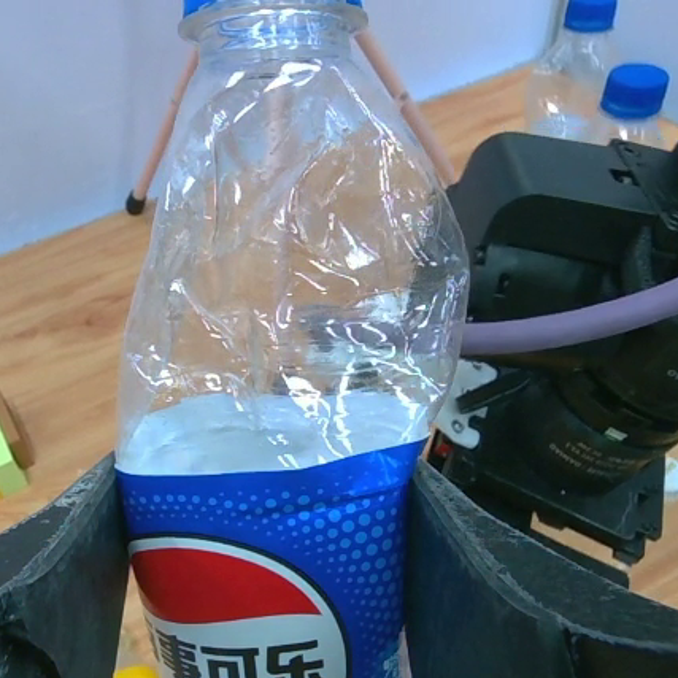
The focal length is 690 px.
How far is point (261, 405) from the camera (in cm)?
10.9
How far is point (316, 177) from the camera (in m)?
0.110
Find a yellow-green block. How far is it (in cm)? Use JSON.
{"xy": [3, 469], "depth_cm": 47.2}
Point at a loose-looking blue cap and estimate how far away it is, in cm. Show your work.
Position in the image: (640, 80)
Endpoints: (605, 84), (662, 98)
Span in the image = sqrt((662 - 605)^2 + (98 - 84)^2) = 59 px
Real span ≈ 2.9 cm
Depth = focal length * real span / span in the image = 690 * 2.9 / 59 = 33.9 cm
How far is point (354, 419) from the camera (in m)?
0.112
